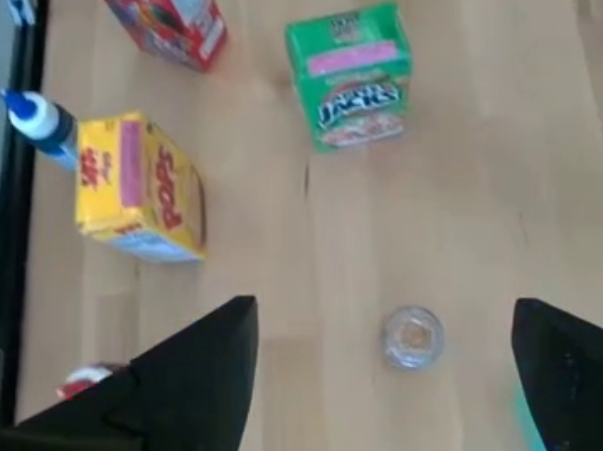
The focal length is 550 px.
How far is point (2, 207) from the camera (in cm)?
45.3
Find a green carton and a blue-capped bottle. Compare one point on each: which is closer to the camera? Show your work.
Green carton: pixel (347, 47), depth ~ 32.9 cm
Blue-capped bottle: pixel (41, 120), depth ~ 36.9 cm
Depths: 32.9 < 36.9
Closer: green carton
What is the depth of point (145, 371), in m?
0.073
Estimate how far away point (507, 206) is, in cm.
42.4
